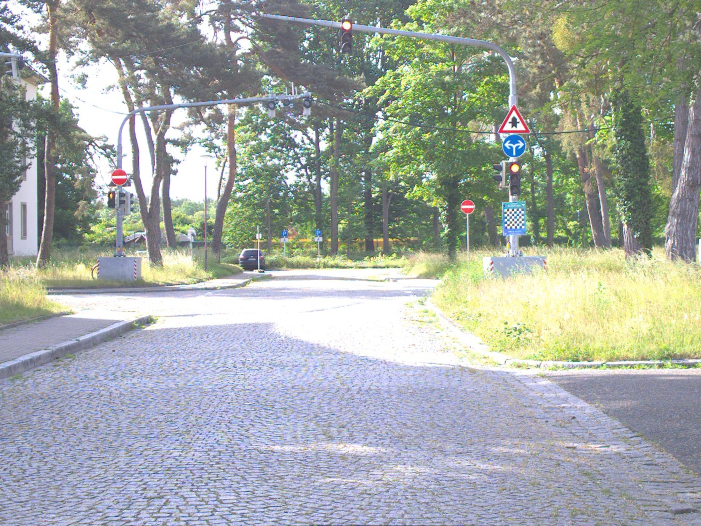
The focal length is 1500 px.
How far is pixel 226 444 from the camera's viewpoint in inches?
438

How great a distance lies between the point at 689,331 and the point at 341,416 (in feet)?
25.9

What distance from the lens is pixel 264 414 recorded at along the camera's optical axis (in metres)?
13.0

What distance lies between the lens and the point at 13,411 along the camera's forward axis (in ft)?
45.4

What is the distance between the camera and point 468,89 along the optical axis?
66.1m

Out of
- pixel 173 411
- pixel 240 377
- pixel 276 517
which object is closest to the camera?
pixel 276 517

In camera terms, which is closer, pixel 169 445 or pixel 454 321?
pixel 169 445

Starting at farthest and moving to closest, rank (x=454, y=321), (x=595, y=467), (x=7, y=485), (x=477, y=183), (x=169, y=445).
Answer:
(x=477, y=183), (x=454, y=321), (x=169, y=445), (x=595, y=467), (x=7, y=485)

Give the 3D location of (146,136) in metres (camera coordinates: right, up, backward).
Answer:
(-8.40, 5.17, -62.10)

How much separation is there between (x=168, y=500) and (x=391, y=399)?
578 centimetres

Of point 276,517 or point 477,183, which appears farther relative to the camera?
point 477,183

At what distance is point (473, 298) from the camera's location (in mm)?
29729

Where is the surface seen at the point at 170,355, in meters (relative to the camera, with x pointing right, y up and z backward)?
(-2.50, -1.27, -20.85)

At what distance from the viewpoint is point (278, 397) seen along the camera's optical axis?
47.8 feet

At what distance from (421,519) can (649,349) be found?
11015 millimetres

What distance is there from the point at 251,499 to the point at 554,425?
483 cm

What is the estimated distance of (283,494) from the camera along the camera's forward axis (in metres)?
8.98

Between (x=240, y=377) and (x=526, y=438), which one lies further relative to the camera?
(x=240, y=377)

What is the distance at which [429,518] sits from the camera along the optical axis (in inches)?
328

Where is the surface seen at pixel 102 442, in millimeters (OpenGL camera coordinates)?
(-1905, -1366, -11560)

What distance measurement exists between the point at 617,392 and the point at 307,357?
5.17 metres

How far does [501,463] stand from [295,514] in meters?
2.53

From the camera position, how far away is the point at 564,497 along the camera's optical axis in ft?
30.0
